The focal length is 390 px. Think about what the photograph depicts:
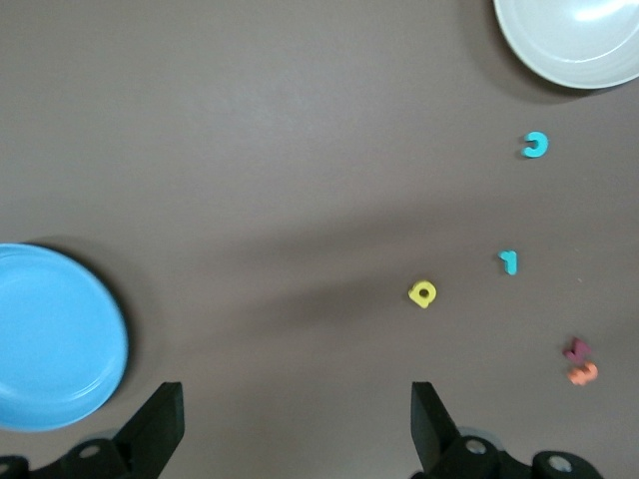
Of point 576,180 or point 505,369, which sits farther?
point 505,369

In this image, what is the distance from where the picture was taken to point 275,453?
0.44 meters

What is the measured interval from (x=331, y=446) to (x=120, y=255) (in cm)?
31.4

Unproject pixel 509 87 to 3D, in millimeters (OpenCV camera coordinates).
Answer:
(183, -153, 375)

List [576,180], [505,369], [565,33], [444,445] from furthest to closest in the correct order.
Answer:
[505,369] → [576,180] → [565,33] → [444,445]

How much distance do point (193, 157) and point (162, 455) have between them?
11.85 inches

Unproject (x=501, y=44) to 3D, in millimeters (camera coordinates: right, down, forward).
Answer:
(171, -191, 367)

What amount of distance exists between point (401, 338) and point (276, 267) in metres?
0.16

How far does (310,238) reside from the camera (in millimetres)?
396

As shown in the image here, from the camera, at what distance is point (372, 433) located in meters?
0.44

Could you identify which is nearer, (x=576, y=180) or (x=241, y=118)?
(x=241, y=118)

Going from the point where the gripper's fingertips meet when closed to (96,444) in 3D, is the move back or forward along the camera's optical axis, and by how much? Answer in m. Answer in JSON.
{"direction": "back", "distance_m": 0.059}

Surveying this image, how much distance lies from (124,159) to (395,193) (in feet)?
0.88

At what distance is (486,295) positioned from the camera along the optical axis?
1.366 feet

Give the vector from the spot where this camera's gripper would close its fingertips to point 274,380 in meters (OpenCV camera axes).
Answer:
(-0.043, 0.089, 0.261)

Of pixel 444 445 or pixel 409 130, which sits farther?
pixel 409 130

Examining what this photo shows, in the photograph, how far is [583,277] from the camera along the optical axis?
0.42 m

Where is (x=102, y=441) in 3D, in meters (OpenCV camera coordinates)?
(-0.062, 0.056, 0.109)

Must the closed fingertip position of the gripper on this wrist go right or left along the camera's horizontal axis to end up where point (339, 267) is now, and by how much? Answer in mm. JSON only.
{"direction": "right", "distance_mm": 28}

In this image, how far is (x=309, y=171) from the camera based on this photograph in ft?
1.26

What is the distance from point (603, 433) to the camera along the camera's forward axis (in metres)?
0.46

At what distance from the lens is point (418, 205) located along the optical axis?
394 mm

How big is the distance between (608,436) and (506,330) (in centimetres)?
19.3

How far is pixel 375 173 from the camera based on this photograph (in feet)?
1.27

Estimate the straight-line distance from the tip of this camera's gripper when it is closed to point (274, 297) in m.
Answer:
0.25

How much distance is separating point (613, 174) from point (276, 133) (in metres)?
0.35

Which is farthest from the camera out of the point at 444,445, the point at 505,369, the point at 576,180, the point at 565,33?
the point at 505,369
